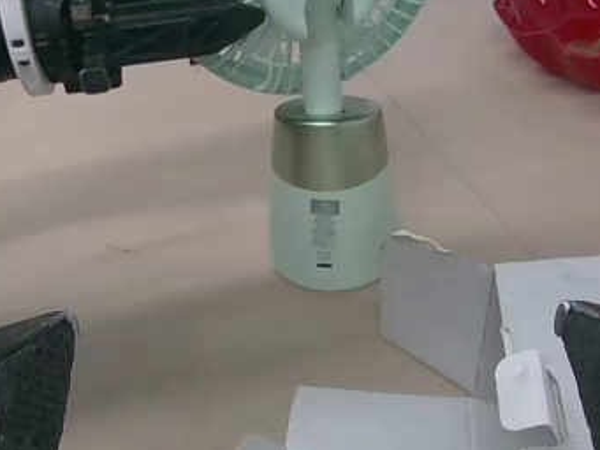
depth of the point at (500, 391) Its depth is about 221 millimeters.
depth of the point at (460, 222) Its depth is about 433 millimeters.
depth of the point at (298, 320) Its depth is about 373 millimeters.
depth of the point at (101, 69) Its depth is about 314 millimeters.
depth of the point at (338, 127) Its depth is about 347 millimeters.
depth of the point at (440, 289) Its depth is about 305 millimeters.
